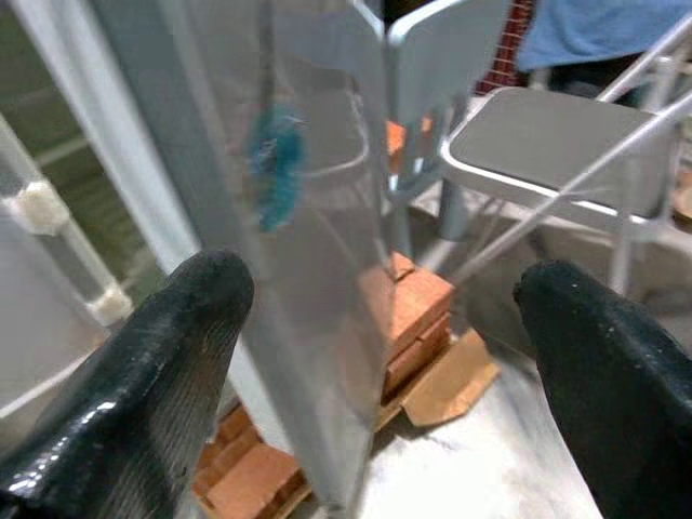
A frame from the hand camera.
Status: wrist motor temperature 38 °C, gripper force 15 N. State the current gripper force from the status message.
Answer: The gripper force is 15 N.
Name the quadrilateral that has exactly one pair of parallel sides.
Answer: A trapezoid (or trapezium).
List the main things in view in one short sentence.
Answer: I can see two dark gripper fingers, reddish-orange bricks, a piece of cardboard, grey folding chairs, a clear panel and a blue cloth.
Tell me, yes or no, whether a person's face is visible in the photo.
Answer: No, no face is visible.
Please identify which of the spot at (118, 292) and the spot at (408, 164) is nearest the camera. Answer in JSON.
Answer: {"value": "spot at (118, 292)"}
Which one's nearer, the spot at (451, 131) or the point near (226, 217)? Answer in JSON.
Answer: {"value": "point near (226, 217)"}
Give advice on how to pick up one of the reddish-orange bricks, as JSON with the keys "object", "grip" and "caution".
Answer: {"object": "reddish-orange brick", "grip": "close the fingers firmly on two opposite flat sides", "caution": "lift slowly, as the bricks around it may shift"}
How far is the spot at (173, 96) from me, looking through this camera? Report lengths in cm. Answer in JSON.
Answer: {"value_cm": 20.3}
